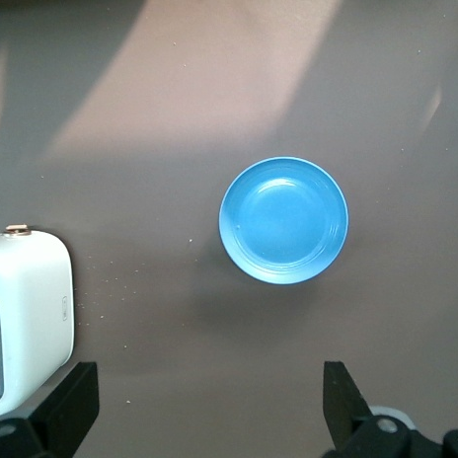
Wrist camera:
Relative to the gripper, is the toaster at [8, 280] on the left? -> Yes
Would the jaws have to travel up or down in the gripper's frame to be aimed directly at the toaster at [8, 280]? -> down
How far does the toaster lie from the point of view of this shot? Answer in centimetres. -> 46.9
